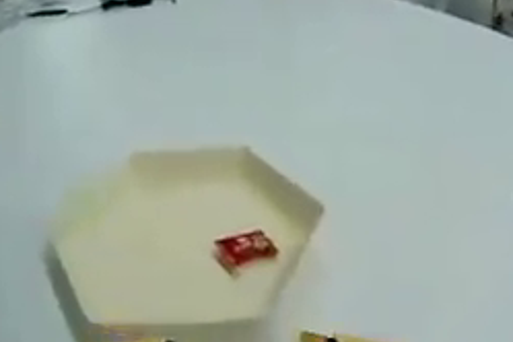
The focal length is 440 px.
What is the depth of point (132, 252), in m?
0.34
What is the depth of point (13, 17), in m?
1.05
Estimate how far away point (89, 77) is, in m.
0.67
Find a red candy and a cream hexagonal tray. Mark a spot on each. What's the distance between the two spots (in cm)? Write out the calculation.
Red candy: at (246, 248), depth ≈ 32.5 cm
Cream hexagonal tray: at (134, 233), depth ≈ 35.6 cm
Offset in the image plane ≈ 9.5 cm
Depth offset = 35.6 - 32.5 = 3.1 cm
Straight-line distance = sqrt(offset in the image plane^2 + depth offset^2) = sqrt(9.5^2 + 3.1^2) = 10.0 cm
